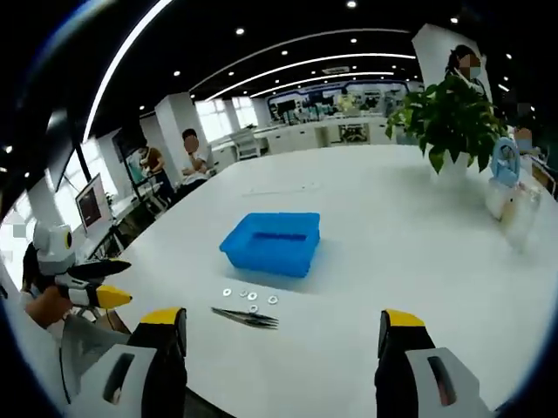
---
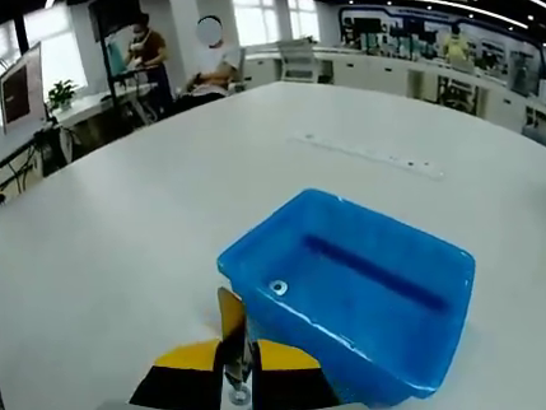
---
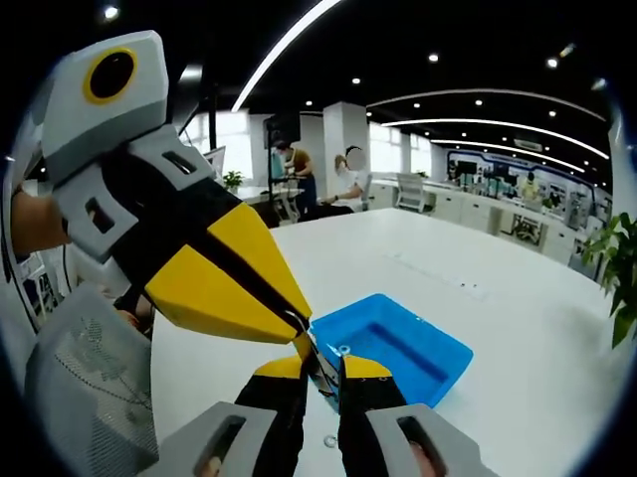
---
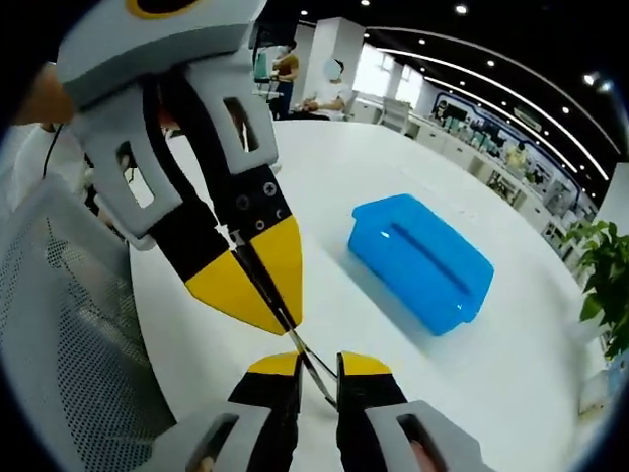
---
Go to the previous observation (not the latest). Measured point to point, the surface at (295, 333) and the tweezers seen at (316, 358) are 0.03 m apart.
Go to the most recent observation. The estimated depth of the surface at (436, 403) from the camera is 0.13 m.
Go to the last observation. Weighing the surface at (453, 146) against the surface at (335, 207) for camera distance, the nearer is the surface at (335, 207).
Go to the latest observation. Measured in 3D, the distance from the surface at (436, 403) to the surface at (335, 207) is 0.29 m.
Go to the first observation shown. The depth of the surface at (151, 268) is 0.39 m.
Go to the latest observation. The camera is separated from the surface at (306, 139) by 0.56 m.
